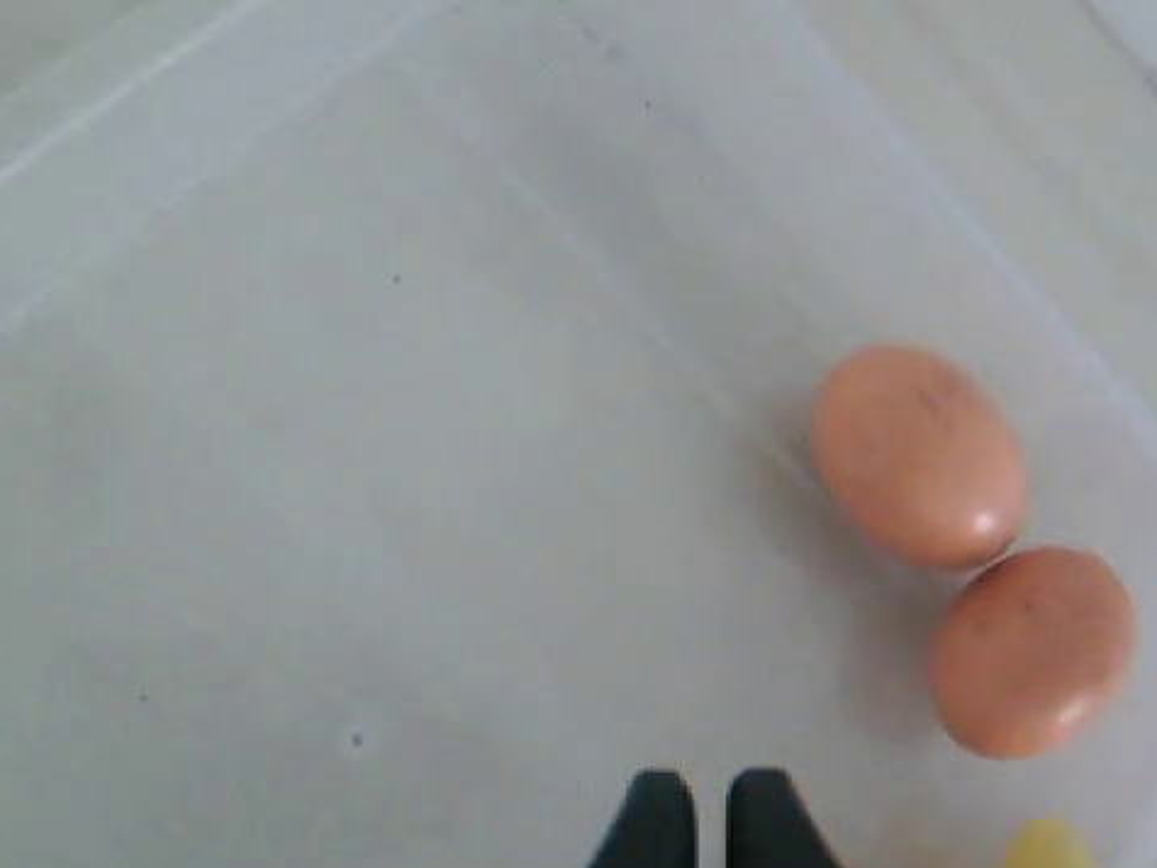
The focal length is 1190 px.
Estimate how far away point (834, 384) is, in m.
0.26
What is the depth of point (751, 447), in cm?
29.2
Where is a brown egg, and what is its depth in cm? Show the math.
Pixel: (914, 449)
Opposite edges: (833, 370), (1006, 544)
Apparent size = sqrt((1006 - 833)^2 + (544 - 370)^2) = 245 px
Real size ≈ 5.5 cm
Depth = focal length * real size / apparent size = 1190 * 5.5 / 245 = 26.7 cm
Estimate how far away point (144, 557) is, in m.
0.24
